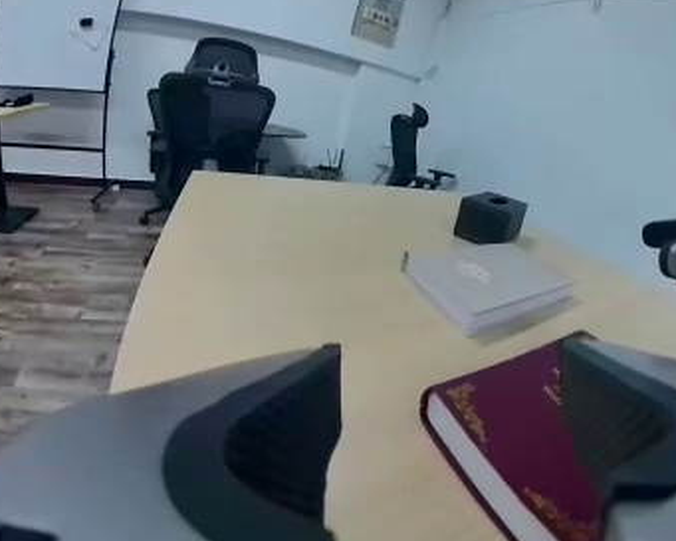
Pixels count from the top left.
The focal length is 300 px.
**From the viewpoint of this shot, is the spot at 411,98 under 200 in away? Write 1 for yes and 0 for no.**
1

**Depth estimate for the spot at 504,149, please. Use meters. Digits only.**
1.779

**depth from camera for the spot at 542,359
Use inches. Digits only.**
9.5

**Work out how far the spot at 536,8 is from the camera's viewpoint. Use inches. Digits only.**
49.5

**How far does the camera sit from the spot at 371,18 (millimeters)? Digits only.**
2181

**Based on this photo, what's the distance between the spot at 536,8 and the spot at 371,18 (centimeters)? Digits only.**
152.9

